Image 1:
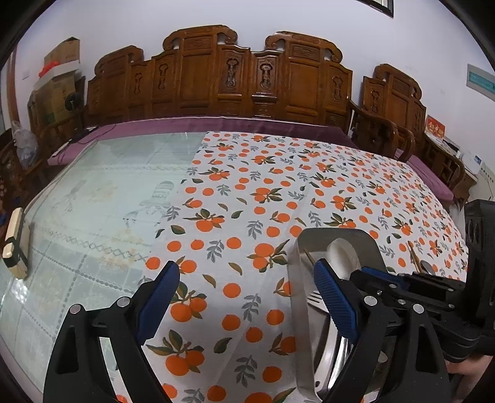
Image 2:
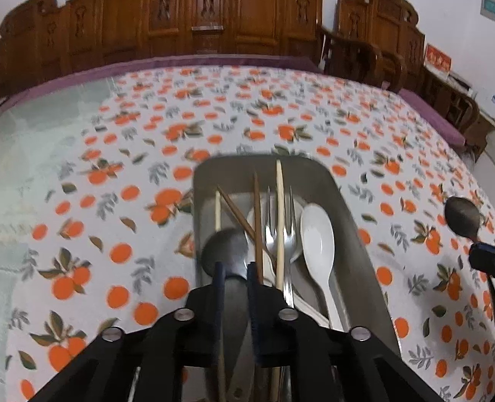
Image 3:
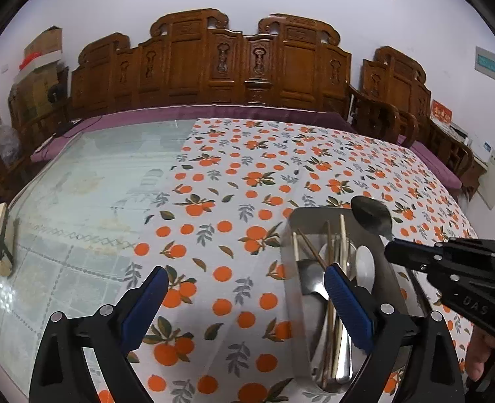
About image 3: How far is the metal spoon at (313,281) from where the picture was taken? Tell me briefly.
About 20.6 cm.

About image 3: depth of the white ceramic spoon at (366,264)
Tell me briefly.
That's 20.5 cm.

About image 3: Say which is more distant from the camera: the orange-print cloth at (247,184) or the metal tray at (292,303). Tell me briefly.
The orange-print cloth.

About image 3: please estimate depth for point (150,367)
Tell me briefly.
The depth is 13.5 cm.

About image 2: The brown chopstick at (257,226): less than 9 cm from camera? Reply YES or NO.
NO

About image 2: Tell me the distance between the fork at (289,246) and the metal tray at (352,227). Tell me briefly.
My estimate is 5.2 cm.

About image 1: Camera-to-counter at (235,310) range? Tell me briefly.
Estimated at 20.3 cm.

